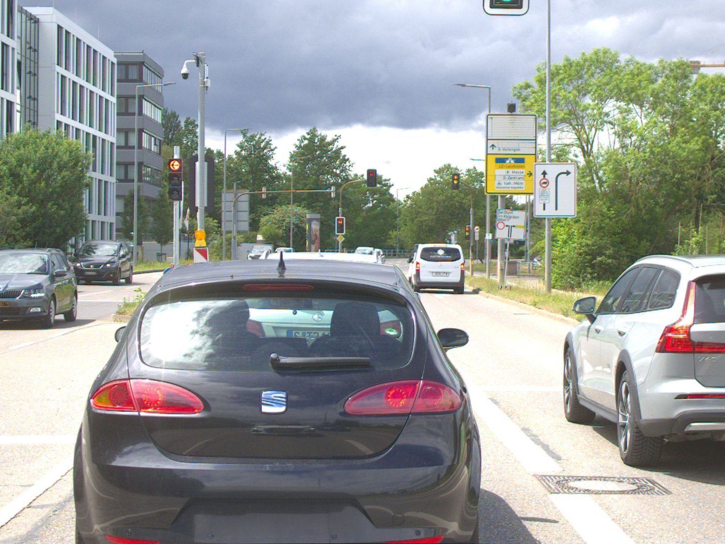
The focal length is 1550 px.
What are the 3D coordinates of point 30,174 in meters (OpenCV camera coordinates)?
(-12.86, -3.75, 60.04)

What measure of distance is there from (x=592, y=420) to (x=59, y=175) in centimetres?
5367

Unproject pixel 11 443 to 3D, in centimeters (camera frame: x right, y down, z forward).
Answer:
(-270, 131, 1190)

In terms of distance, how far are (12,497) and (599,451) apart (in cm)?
455

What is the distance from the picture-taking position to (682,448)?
1078cm

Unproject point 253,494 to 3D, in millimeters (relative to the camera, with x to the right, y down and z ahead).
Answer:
(-423, 852, 5993)

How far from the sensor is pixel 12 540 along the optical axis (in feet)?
26.2

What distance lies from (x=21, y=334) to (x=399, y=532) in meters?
21.0

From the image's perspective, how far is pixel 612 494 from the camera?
9834mm

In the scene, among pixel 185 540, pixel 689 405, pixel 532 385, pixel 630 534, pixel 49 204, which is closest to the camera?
pixel 185 540

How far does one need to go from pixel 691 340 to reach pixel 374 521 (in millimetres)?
4558

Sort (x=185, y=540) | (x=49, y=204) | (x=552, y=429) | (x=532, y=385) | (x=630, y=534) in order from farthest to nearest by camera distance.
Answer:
1. (x=49, y=204)
2. (x=532, y=385)
3. (x=552, y=429)
4. (x=630, y=534)
5. (x=185, y=540)

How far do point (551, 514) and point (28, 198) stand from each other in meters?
47.1

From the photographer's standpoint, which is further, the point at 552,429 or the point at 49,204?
the point at 49,204

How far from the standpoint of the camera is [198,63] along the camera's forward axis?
38.9 m

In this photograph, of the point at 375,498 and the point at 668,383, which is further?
the point at 668,383

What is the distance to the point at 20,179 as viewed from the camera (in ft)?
195

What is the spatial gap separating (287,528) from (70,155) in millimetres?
56783

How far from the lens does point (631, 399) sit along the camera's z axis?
11182 mm

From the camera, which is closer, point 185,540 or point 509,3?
point 185,540

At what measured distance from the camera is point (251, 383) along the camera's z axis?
20.3 ft

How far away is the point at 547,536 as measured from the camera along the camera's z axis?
27.4 feet

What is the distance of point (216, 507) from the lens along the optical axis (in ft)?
20.0
